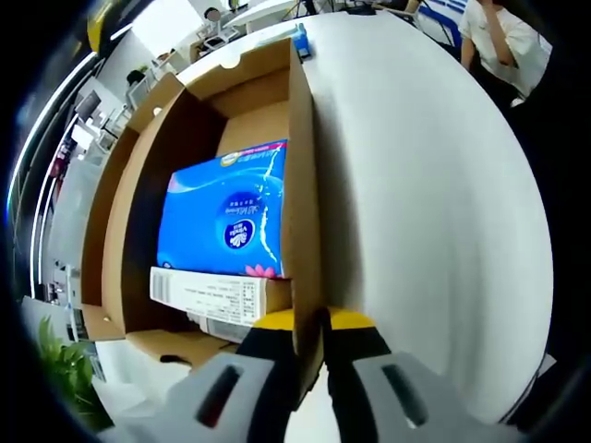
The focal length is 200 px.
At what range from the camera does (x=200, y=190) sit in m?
0.141

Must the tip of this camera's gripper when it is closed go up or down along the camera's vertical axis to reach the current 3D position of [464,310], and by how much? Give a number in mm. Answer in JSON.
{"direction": "down", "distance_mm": 26}

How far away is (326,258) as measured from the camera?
16.2 cm

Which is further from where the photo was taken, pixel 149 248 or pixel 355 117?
pixel 355 117

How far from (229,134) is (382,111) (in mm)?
206

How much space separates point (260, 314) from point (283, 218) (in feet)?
0.189

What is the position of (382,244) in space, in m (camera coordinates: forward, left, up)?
(0.155, -0.063, -0.016)

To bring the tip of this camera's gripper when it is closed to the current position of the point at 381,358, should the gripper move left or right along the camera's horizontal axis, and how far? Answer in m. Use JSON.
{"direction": "right", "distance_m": 0.031}

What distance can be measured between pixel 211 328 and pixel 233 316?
6.9 cm

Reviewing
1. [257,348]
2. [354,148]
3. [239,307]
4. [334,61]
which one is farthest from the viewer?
[334,61]

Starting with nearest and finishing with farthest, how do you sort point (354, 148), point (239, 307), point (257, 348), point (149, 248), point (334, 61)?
point (257, 348)
point (239, 307)
point (149, 248)
point (354, 148)
point (334, 61)

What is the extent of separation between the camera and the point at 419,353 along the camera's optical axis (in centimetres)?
11.8

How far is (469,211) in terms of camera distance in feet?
0.460

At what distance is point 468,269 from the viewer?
0.418 ft

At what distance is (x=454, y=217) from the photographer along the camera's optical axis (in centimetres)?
14.3

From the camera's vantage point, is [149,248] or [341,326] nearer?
[341,326]

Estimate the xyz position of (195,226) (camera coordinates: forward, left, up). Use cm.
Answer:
(13.2, 8.6, -0.2)

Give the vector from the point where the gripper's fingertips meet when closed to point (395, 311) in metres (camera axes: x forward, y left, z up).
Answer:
(0.012, -0.074, -0.020)

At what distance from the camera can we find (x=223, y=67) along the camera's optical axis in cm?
16.6

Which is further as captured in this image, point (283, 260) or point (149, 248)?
point (149, 248)

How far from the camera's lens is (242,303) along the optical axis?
0.100 metres

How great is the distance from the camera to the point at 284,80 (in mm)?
200

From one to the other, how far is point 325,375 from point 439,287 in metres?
0.122

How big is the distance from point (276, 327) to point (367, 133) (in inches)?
7.81

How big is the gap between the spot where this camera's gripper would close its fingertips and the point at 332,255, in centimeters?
5.1

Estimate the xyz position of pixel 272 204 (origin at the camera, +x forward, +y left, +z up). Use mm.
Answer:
(120, 22, 13)
